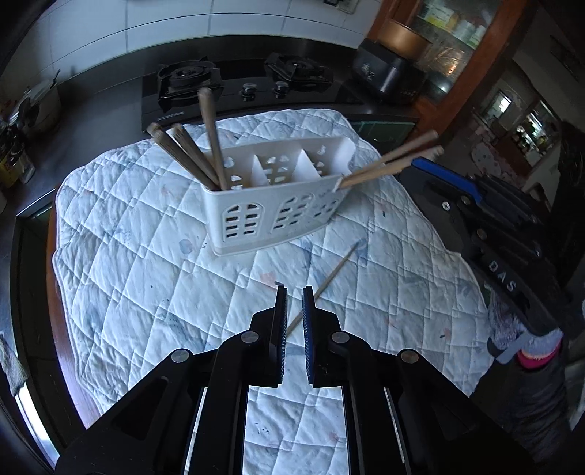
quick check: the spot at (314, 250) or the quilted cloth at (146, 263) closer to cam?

quilted cloth at (146, 263)

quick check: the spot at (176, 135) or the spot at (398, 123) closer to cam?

spot at (176, 135)

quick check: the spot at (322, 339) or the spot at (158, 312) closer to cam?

spot at (322, 339)

